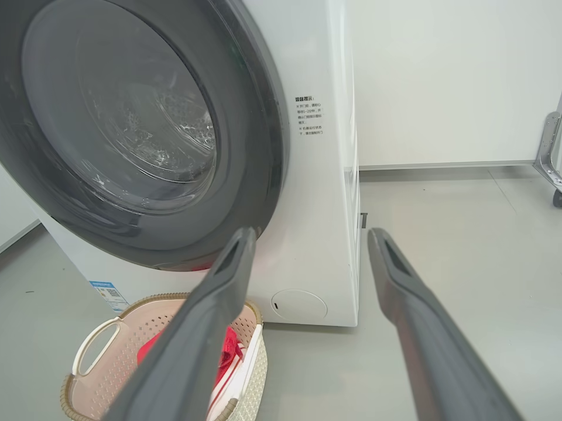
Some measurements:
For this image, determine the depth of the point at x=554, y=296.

Maybe 0.525 meters.

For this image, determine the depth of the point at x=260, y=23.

Maybe 0.309 meters.

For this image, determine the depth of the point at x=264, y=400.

Maybe 0.483 meters.

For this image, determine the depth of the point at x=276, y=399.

Maybe 0.482 meters.

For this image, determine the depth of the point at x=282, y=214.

Maybe 0.429 meters.

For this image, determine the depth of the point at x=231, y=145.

Maybe 0.371 meters.

